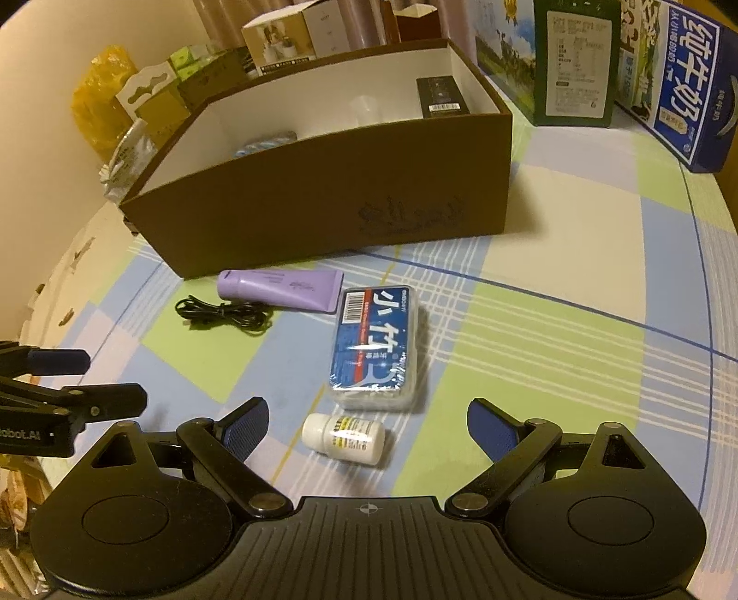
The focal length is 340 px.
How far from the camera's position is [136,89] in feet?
3.115

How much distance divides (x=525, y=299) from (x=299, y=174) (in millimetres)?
194

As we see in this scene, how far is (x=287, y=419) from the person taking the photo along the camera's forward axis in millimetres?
236

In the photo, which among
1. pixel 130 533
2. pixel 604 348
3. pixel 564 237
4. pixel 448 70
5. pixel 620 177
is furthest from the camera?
pixel 448 70

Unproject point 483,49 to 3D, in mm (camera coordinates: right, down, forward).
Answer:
(199, -466, 434)

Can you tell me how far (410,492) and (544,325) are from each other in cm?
15.0

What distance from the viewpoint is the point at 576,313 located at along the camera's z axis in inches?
8.99

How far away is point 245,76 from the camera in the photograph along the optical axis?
3.574 feet

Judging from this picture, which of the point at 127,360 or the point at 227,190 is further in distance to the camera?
the point at 127,360

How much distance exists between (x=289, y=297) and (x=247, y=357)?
6.1 cm

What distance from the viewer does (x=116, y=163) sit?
0.837 meters

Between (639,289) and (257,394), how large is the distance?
1.065 ft

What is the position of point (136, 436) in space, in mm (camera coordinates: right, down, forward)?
(-60, 30, 70)

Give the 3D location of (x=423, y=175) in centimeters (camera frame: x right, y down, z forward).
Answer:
(4.0, -10.5, 23.3)

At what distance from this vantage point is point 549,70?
0.950ft

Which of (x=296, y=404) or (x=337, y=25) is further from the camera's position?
(x=337, y=25)

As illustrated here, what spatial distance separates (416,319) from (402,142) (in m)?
0.122

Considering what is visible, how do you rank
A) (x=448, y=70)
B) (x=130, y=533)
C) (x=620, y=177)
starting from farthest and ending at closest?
(x=448, y=70)
(x=620, y=177)
(x=130, y=533)

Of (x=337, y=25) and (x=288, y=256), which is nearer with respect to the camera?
(x=288, y=256)

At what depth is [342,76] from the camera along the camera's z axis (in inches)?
14.19

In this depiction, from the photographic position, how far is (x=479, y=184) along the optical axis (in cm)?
23.7

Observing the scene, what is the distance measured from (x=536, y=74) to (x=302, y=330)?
0.396m

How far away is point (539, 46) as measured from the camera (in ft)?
0.869
